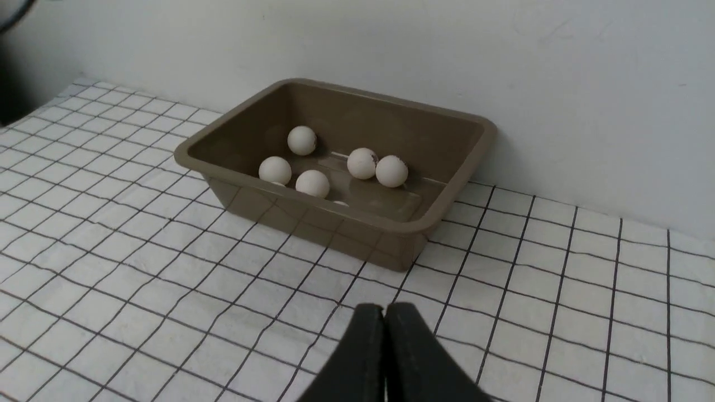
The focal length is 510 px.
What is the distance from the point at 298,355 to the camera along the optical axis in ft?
1.50

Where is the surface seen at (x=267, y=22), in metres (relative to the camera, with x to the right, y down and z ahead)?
(-0.133, -0.248, 0.671)

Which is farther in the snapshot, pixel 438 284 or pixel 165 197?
pixel 165 197

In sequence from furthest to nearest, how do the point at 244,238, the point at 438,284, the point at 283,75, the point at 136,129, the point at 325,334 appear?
1. the point at 136,129
2. the point at 283,75
3. the point at 244,238
4. the point at 438,284
5. the point at 325,334

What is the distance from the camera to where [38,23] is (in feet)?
3.01

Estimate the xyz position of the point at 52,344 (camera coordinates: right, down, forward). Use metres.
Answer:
(-0.296, 0.126, 0.478)

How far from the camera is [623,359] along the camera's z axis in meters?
0.44

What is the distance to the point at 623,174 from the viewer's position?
56.0cm

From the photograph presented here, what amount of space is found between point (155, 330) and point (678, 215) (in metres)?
0.56

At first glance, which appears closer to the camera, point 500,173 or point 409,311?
point 409,311

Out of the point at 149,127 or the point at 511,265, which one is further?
the point at 149,127

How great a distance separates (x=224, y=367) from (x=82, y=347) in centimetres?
14.2

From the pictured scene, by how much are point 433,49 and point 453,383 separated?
1.791 feet

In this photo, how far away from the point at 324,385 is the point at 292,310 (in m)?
0.43

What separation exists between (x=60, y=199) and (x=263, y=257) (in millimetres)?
312

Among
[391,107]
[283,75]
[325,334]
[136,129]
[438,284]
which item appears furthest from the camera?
[136,129]

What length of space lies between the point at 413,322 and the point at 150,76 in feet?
2.88

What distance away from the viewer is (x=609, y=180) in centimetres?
57.1

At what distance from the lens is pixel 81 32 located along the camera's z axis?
34.52 inches

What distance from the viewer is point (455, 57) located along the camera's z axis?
0.57m

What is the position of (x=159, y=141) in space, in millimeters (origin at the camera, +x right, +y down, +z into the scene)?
(-319, -105, 776)

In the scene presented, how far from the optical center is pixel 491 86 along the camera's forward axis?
57.3cm

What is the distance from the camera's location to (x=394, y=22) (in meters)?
0.58
